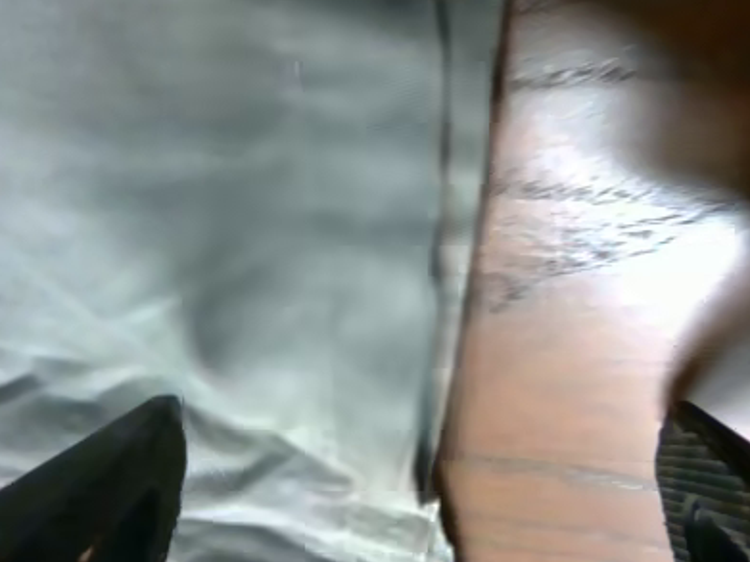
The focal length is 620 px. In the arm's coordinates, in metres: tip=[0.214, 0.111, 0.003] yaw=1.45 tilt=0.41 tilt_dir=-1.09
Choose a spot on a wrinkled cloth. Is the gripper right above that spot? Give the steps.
Wrinkled cloth: pixel (152, 70)
Where the gripper would land: (457, 360)
Error right in the image ~ -0.049 m
Error up in the image ~ 0.047 m
Image right, in the arm's axes = (cos(yaw), sin(yaw)) = (cos(1.45), sin(1.45)) = (0.121, 0.993)
Image up, in the arm's axes = (-sin(yaw), cos(yaw)) = (-0.993, 0.121)
Move = error right * image right + error up * image up = -0.049 * (0.121, 0.993) + 0.047 * (-0.993, 0.121) = (-0.053, -0.043) m
Goal = tip + move = (0.214, 0.111) + (-0.053, -0.043) = (0.161, 0.068) m
Distance to move = sqrt((-0.053)**2 + (-0.043)**2) = 0.068 m
Lined up (within 0.02 m)? 0.068 >= 0.02, so no
